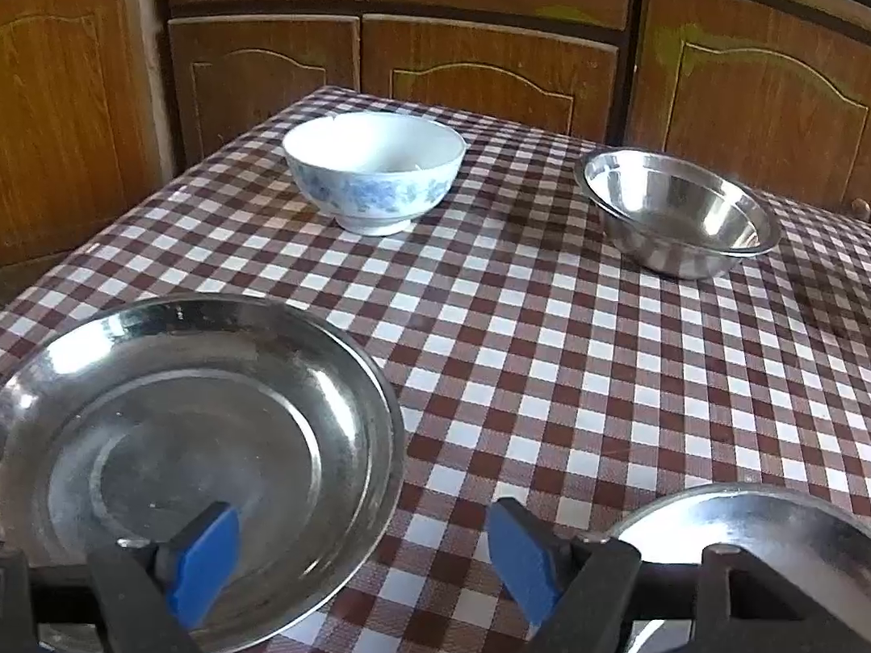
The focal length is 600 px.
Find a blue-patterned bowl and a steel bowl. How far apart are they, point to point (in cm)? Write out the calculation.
Blue-patterned bowl: pixel (373, 180), depth: about 36.1 cm
Steel bowl: pixel (679, 213), depth: about 43.2 cm
Gap across the image: about 25.2 cm
Depth gap = 43.2 - 36.1 = 7.1 cm
Straight-line distance = sqrt(gap across the image^2 + depth gap^2) = sqrt(25.2^2 + 7.1^2) = 26.2 cm
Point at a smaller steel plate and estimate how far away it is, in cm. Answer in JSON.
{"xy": [788, 552], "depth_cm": 21.4}
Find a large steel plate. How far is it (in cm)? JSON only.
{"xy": [182, 438], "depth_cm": 28.8}
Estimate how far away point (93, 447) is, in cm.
28.1
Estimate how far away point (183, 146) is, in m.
1.096
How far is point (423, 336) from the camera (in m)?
0.347
